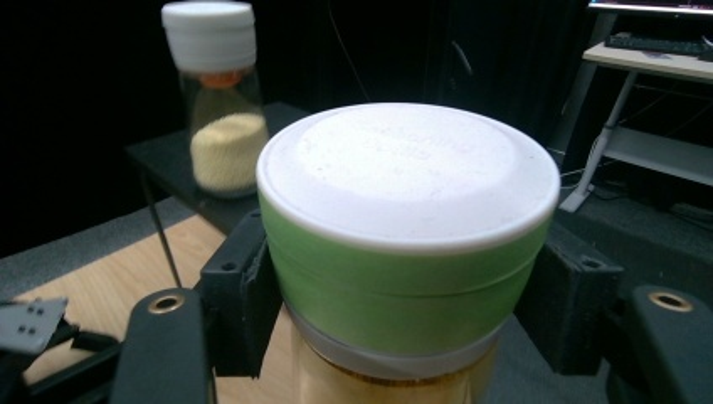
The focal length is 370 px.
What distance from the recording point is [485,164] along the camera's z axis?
0.232ft

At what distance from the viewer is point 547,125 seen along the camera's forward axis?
2.07 metres

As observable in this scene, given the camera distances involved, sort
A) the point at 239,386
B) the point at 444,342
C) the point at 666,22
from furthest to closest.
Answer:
the point at 666,22 > the point at 239,386 > the point at 444,342

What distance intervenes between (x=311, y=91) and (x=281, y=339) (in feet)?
4.45

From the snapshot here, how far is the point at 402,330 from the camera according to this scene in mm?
64

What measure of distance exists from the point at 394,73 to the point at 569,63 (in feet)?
3.08

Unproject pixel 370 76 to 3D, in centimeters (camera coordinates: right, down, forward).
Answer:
(6.8, -57.3, 167.6)

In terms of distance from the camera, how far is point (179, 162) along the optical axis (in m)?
0.33

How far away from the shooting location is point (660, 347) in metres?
0.05

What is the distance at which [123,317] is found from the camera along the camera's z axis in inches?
16.94

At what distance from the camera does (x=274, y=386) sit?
0.37 metres

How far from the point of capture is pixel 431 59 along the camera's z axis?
72.50 inches

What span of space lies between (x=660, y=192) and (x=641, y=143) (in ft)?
1.16

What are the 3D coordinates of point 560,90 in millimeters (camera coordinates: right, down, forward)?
(1101, -600, 1953)

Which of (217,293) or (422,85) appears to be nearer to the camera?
(217,293)

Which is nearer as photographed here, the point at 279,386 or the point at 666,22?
the point at 279,386

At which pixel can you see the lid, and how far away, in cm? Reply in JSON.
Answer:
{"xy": [407, 209], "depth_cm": 6.0}
